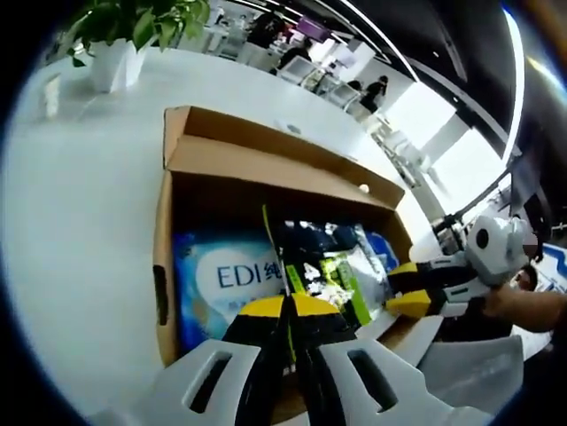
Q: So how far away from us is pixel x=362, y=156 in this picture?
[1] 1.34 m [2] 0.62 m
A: 2
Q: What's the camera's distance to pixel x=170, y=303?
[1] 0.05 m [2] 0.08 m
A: 2
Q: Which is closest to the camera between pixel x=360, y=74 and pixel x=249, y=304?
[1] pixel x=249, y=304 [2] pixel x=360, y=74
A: 1
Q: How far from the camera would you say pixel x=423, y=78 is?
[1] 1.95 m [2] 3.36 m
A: 2
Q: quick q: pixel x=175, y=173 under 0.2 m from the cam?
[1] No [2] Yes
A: 2
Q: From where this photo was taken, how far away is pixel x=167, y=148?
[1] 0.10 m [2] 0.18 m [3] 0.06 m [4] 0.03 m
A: 1
